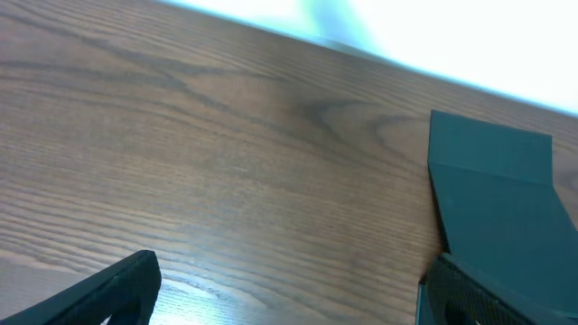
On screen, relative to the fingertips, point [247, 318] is lower.
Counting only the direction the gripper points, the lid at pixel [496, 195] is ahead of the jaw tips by 26.3 cm.
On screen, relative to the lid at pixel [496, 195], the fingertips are lower.
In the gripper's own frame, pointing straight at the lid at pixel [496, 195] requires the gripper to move down.
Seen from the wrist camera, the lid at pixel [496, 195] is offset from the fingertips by 27.6 cm right.
